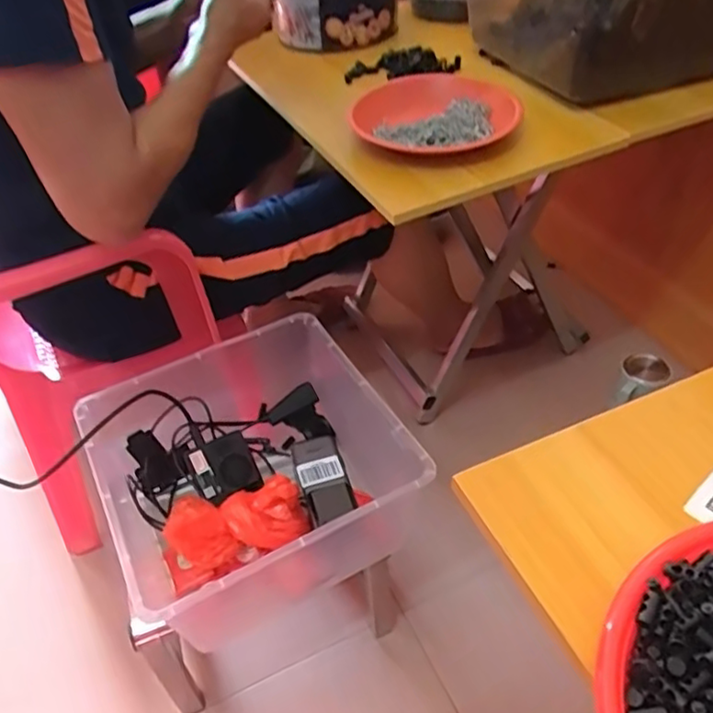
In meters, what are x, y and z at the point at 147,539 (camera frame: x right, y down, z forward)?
(-0.241, 0.211, 0.744)

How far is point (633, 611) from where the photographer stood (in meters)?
0.344

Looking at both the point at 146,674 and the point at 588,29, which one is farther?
the point at 146,674

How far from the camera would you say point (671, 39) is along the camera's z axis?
0.765m

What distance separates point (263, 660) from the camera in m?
0.853

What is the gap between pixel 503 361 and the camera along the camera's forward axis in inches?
49.32

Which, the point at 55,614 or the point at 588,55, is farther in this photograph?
the point at 55,614

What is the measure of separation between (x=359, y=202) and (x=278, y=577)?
503 mm

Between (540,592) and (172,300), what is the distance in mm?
562

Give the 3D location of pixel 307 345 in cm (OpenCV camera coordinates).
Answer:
(-6.3, -1.5, 83.2)

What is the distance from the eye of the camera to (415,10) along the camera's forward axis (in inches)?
44.11

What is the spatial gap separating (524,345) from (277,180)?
566mm

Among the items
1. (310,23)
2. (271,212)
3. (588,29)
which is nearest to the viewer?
(588,29)

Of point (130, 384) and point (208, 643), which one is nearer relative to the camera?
point (208, 643)

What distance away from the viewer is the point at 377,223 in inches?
34.94

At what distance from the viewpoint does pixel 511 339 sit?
4.141ft

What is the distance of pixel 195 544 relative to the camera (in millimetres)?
673

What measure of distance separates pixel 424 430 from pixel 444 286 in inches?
10.93

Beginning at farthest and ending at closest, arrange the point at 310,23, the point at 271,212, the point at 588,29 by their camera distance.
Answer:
the point at 310,23
the point at 271,212
the point at 588,29

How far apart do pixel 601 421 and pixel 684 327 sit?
2.943 feet

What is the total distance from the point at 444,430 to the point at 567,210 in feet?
1.870

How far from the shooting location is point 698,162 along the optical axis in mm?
1068

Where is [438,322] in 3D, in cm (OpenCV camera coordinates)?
(15.8, -6.6, 124.0)
